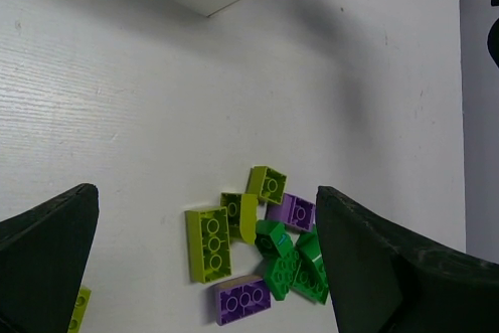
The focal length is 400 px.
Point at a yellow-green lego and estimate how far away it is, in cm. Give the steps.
Location: (207, 225)
Opposite edges: (206, 209), (212, 280)
Apparent size = sqrt((212 - 206)^2 + (280 - 209)^2) = 71 px
Physical size ≈ 6.3 cm
Distance = focal length * physical size / apparent size = 400 * 6.3 / 71 = 35.5 cm
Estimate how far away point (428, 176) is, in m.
0.652
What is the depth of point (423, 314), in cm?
7.0
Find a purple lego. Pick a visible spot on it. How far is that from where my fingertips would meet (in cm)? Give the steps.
Where the fingertips would meet: at (204, 194), depth ≈ 14.9 cm
Purple lego: at (242, 297), depth ≈ 37.7 cm
Forward = object depth - fingertip depth = 37.7 - 14.9 = 22.8 cm
Right of the fingertips ≈ 2.8 cm
Down from the fingertips ≈ 12.5 cm
Straight-line distance = sqrt(forward^2 + right^2 + down^2) = sqrt(22.8^2 + 2.8^2 + 12.5^2) = 26.2 cm
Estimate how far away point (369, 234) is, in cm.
9.6
